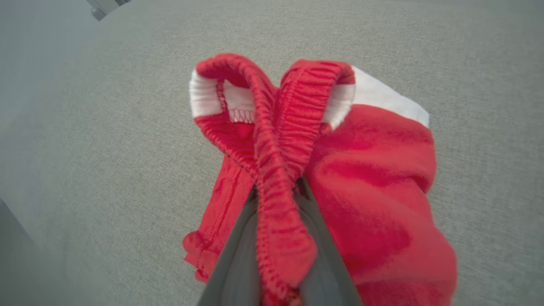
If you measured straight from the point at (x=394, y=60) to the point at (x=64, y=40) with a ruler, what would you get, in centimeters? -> 116.1 centimeters.
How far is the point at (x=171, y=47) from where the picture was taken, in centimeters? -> 30.5 centimeters.
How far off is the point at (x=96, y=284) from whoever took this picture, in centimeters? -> 20.3 centimeters.
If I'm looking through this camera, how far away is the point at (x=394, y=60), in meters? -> 0.206 meters.
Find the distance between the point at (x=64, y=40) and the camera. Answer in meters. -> 0.779 meters.
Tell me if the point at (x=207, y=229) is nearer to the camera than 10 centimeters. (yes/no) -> No.
